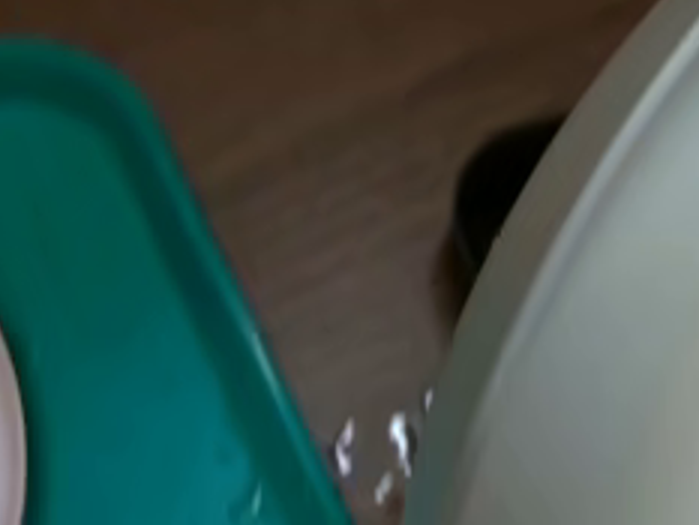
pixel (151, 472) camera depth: 28.4 cm.
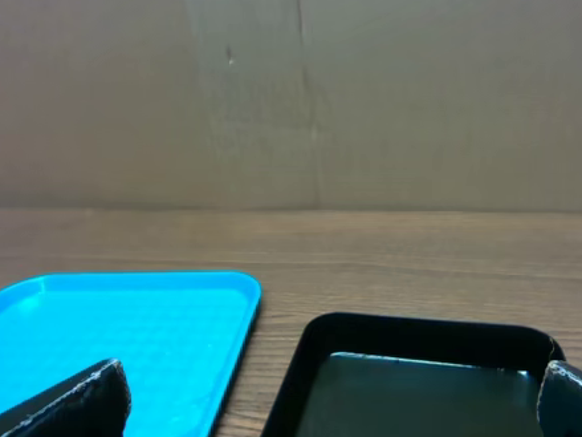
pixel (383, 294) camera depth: 43.9 cm.
